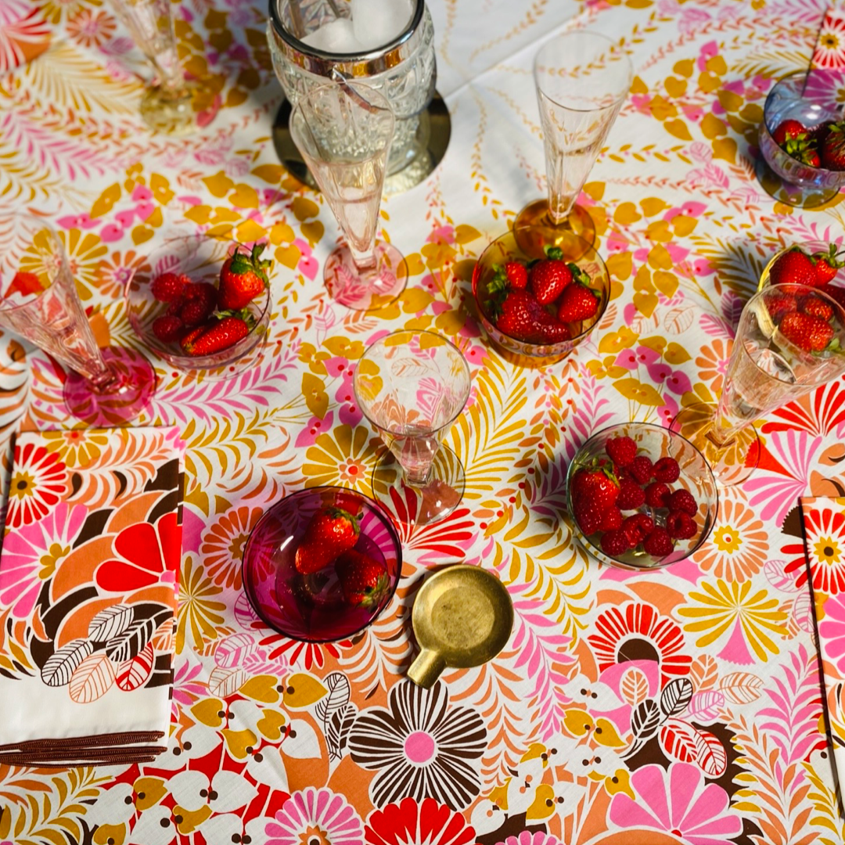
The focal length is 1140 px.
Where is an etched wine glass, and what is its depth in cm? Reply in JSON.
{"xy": [351, 187], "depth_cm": 78.9}
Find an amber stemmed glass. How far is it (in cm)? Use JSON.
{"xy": [574, 125], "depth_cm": 83.3}
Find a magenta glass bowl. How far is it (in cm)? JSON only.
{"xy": [322, 587], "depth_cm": 78.2}
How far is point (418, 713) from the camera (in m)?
0.765
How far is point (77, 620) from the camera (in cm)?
78.2
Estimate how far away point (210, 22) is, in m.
0.990
